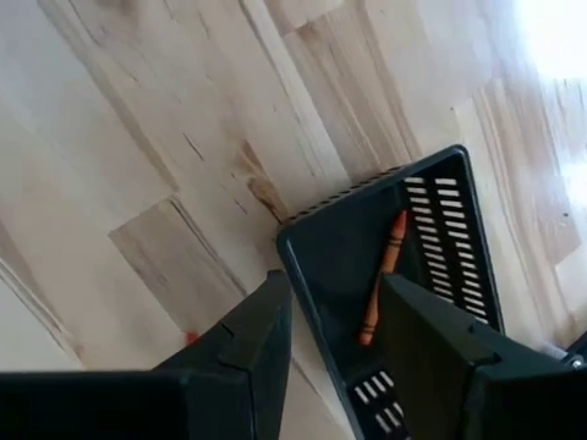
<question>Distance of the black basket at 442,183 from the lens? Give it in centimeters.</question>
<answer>22.4 centimeters.</answer>
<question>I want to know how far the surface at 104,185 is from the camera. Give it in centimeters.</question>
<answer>20.0 centimeters.</answer>
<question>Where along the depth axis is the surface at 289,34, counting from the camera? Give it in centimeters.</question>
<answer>21.5 centimeters.</answer>
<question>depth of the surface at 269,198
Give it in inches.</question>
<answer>9.1 inches.</answer>
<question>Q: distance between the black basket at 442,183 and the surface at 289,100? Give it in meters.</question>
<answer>0.099 meters.</answer>
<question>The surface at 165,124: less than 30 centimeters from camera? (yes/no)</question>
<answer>Yes.</answer>
